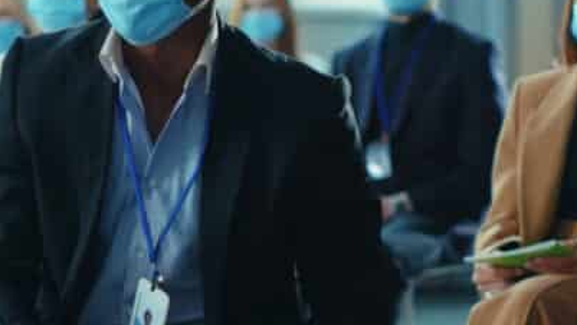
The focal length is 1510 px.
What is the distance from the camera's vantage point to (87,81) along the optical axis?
2286 millimetres

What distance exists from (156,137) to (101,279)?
0.76ft

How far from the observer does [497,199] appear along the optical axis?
345cm

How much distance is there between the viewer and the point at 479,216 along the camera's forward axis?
184 inches

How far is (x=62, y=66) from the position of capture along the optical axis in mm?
2308

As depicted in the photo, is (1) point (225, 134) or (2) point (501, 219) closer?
(1) point (225, 134)

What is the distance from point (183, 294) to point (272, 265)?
14 cm

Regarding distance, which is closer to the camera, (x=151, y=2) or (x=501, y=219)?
(x=151, y=2)

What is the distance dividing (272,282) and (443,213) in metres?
2.34

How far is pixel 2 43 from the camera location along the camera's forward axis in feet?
16.9

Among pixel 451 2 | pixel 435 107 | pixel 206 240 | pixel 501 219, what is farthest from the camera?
pixel 451 2

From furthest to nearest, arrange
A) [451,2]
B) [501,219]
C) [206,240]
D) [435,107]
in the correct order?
[451,2] > [435,107] > [501,219] > [206,240]

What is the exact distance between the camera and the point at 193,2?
7.90ft

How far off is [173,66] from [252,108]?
0.23 metres

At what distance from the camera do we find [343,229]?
2228mm

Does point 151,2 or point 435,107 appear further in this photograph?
point 435,107

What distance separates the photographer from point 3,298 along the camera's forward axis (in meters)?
2.22

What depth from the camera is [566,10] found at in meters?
3.62

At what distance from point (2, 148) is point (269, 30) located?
310cm

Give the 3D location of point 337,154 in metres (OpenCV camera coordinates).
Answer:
(0.07, -0.01, 2.23)

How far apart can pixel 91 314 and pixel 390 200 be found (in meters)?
2.45

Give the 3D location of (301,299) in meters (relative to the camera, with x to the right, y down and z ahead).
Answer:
(0.02, 0.21, 2.29)

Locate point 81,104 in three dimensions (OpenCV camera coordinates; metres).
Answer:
(-0.31, -0.09, 2.27)
